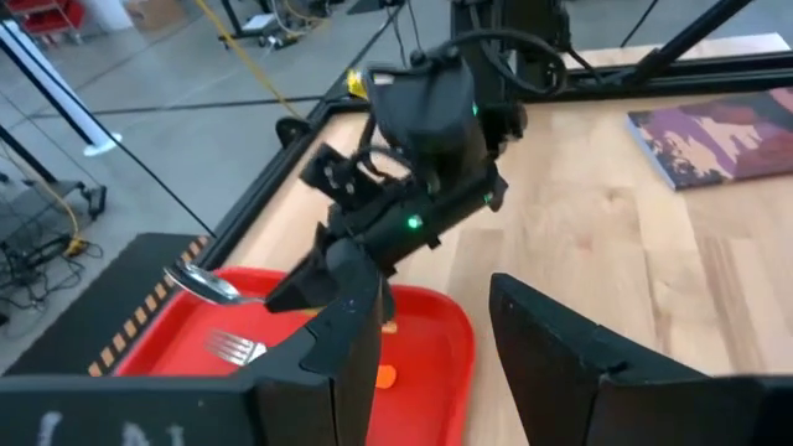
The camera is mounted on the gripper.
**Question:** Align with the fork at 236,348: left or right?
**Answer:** The answer is left.

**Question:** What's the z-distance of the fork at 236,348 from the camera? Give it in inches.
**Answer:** About 17.1 in.

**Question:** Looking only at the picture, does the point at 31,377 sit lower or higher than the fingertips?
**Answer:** In the picture, the point at 31,377 appears lower than the fingertips.

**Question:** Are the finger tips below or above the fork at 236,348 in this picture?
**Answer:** The finger tips appear above the fork at 236,348 in the picture.

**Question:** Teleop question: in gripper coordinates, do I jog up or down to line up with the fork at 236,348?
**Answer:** Move down.

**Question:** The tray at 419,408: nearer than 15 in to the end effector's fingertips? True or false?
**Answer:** True.

